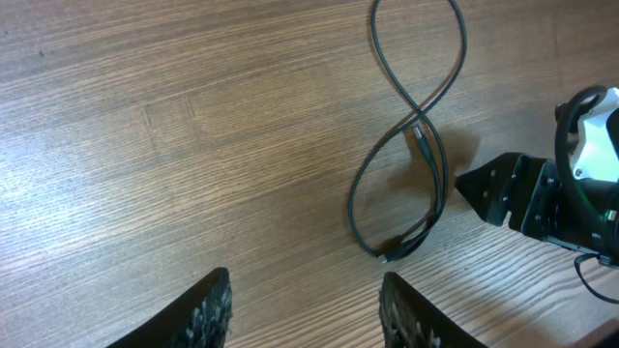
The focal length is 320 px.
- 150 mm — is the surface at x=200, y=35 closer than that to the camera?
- nope
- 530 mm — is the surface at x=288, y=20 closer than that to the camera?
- yep
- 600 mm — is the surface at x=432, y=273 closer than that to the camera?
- yep
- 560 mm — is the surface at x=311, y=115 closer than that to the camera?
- yep
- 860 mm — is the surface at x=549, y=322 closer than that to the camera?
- yep
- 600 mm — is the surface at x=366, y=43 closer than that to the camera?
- yep
